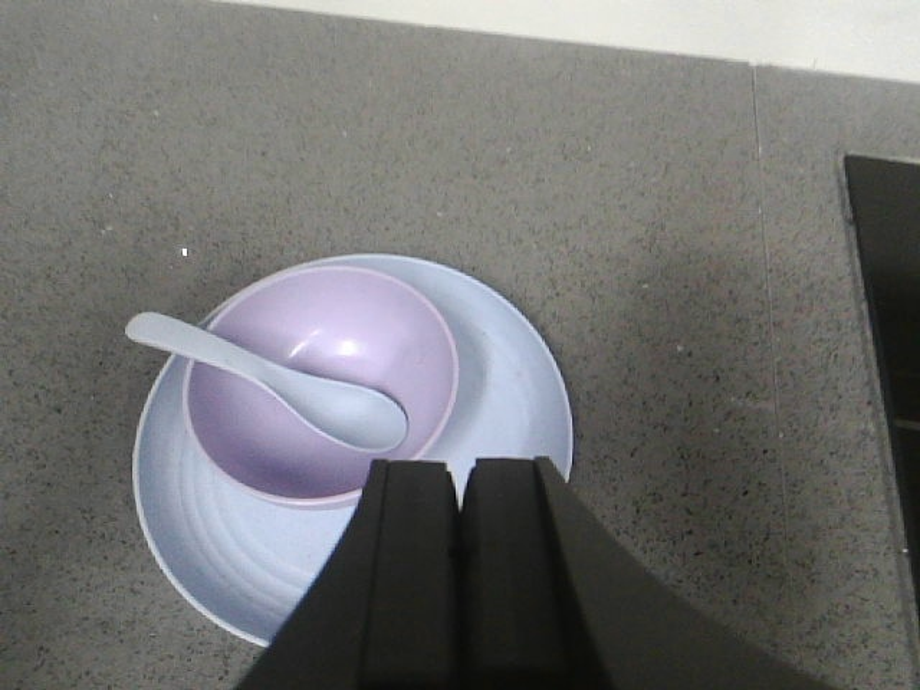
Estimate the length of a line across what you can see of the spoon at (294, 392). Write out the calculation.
Actual span ≈ 14.8 cm
Edge pixels: (125, 332), (406, 433)
Span in pixels = √((406 - 125)² + (433 - 332)²) = 299 px
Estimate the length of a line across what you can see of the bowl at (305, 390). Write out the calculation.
Actual span ≈ 13.1 cm
Edge pixels: (208, 457), (432, 305)
Span in pixels = √((432 - 208)² + (457 - 305)²) = 271 px
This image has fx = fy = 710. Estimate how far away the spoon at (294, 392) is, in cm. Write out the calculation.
Depth = focal length · actual span / span in pixels = 710 · 14.8 / 299 = 35.1 cm
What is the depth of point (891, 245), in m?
0.469
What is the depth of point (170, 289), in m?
0.447
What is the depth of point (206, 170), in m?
0.507
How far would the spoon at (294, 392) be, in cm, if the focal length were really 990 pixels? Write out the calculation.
Depth = focal length · actual span / span in pixels = 990 · 14.8 / 299 = 49.0 cm
